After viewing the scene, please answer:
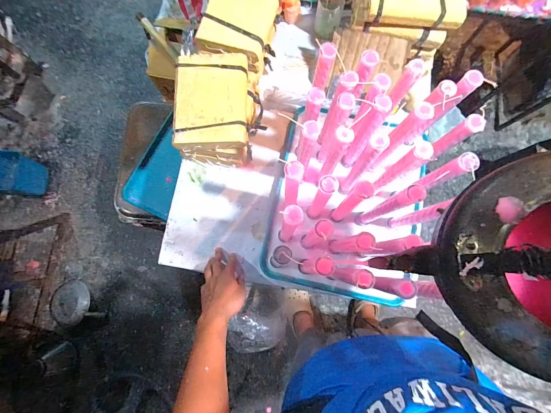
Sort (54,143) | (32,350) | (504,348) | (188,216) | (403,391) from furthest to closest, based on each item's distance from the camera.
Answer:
(54,143) → (32,350) → (188,216) → (403,391) → (504,348)

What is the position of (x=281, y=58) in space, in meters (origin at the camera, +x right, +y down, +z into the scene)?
(0.016, -0.404, 0.780)

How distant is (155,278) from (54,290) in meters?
0.487

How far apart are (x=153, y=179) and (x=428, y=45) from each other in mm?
941

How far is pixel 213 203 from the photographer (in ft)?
2.383

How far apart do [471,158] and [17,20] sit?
2.345m

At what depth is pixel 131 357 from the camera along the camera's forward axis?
1.378m

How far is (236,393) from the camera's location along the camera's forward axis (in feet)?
4.208

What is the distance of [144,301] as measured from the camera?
1403mm

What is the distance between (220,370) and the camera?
0.444 m

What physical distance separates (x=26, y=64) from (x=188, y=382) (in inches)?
70.63

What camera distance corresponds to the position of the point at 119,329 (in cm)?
139.7

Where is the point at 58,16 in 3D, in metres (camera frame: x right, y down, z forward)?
(-1.231, -1.078, 1.621)

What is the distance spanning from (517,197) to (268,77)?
649 millimetres

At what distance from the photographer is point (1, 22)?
4.406ft

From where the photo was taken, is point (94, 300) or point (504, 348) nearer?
point (504, 348)

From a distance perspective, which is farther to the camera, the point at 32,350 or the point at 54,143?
the point at 54,143

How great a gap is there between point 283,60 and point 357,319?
1059mm

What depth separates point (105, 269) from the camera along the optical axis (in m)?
1.413

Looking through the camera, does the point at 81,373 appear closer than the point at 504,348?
No

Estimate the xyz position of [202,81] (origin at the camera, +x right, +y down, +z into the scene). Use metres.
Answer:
(-0.162, -0.279, 0.635)

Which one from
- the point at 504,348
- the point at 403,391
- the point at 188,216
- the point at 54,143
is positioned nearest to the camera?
the point at 504,348

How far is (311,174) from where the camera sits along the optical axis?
2.288ft
